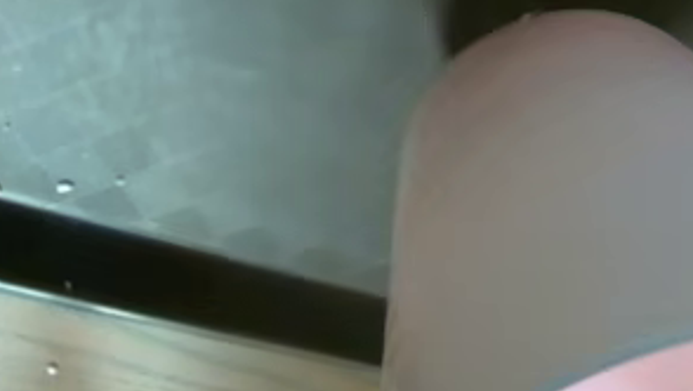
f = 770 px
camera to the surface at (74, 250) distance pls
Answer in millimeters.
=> around 181 millimeters
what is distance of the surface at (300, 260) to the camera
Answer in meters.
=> around 0.192 meters
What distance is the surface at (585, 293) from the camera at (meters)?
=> around 0.071 meters
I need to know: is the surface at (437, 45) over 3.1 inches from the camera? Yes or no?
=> yes
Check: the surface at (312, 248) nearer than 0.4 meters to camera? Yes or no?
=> yes
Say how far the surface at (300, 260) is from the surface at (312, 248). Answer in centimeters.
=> around 0.5 centimeters
